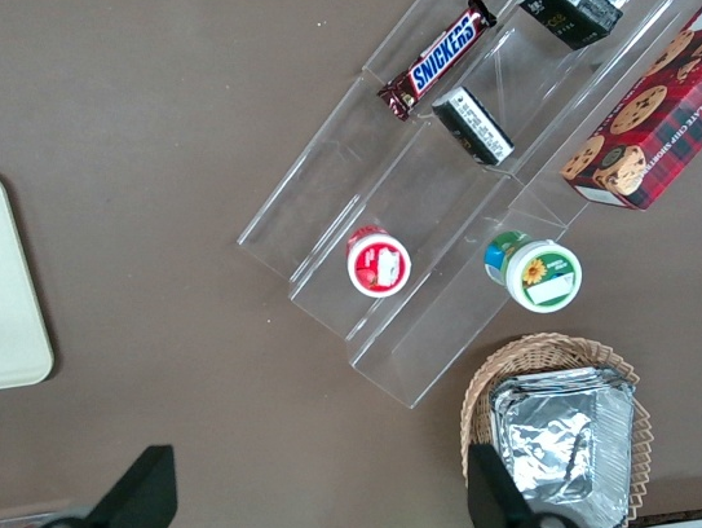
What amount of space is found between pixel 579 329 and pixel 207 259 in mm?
463

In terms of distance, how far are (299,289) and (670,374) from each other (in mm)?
490

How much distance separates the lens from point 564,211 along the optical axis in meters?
0.476

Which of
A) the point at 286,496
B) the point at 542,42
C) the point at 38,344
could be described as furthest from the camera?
the point at 286,496

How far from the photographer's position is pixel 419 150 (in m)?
0.581

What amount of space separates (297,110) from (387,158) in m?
0.112

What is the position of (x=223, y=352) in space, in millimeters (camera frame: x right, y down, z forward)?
(-156, 108, 626)

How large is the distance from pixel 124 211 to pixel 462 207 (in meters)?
0.384

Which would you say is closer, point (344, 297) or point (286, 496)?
point (344, 297)

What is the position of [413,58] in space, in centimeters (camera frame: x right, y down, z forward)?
(6.7, -22.2, 55.9)

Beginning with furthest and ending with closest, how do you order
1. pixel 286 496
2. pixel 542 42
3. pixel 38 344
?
pixel 286 496, pixel 38 344, pixel 542 42

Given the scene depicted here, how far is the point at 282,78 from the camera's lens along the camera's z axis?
0.562 metres

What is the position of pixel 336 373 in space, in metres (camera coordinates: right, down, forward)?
(-0.018, 0.137, 0.638)

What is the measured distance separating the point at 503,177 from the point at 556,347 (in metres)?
0.221

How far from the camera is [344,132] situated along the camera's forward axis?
57.4 centimetres

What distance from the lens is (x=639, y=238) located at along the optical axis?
616 mm

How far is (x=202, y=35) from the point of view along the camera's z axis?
0.549 metres

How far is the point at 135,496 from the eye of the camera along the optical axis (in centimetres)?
11.5

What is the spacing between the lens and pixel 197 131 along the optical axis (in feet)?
1.866

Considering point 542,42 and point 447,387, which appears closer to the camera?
point 542,42

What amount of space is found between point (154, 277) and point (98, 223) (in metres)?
0.085

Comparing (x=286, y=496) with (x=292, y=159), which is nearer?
(x=292, y=159)

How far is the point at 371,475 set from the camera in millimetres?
667
